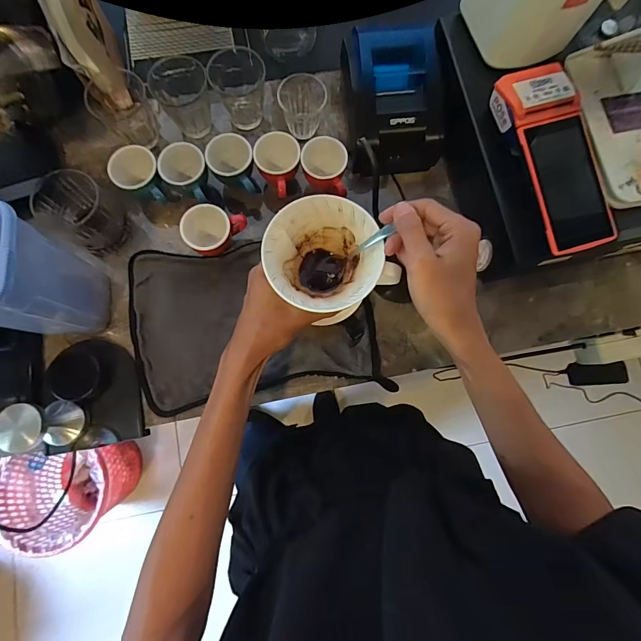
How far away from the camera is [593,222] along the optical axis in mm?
491

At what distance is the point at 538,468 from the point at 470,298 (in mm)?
157

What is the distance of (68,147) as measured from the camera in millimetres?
546

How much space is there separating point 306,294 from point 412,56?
1.211 ft

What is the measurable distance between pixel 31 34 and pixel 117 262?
0.32 m

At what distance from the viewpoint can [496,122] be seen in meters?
0.45

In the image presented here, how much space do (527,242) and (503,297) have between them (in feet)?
0.32

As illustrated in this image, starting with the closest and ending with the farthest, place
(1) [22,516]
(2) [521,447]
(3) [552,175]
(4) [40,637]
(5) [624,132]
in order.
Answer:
(2) [521,447]
(5) [624,132]
(3) [552,175]
(1) [22,516]
(4) [40,637]

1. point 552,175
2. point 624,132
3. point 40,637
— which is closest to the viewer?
point 624,132

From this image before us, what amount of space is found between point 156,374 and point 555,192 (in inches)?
24.46

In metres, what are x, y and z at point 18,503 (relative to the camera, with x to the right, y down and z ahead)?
(-0.904, 0.548, 1.083)

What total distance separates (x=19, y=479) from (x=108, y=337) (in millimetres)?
969

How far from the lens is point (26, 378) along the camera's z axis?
0.47 m

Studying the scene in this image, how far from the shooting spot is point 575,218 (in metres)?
0.51

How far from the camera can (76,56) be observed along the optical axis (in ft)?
1.68

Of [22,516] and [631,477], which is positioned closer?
[22,516]

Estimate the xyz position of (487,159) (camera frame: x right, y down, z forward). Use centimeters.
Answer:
(20.9, -20.1, 45.7)

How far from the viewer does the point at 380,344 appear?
0.51 meters

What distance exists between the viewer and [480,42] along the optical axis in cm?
46.1

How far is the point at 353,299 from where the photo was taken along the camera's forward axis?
33.4cm

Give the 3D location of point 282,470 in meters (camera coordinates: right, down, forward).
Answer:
(-0.049, 0.193, 0.466)

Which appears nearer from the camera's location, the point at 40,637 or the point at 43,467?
the point at 43,467

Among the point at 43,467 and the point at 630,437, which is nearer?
the point at 43,467
